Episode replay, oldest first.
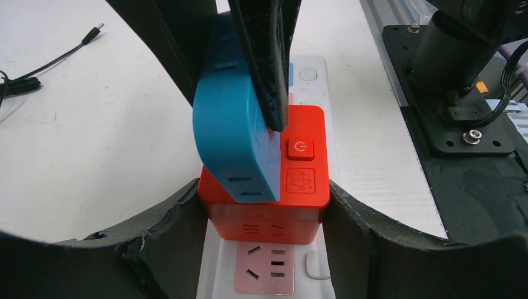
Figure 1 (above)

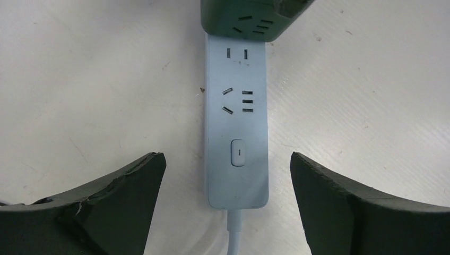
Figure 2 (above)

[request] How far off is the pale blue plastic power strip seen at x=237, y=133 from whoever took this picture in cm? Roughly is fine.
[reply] Depth: 16 centimetres.
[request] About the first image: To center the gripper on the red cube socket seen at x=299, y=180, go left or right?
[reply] Right for the red cube socket seen at x=299, y=180.
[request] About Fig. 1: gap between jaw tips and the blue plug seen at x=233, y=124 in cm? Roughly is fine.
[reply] Something like 8 centimetres.
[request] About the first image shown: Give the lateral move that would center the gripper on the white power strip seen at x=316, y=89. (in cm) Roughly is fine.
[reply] 4 centimetres to the right.
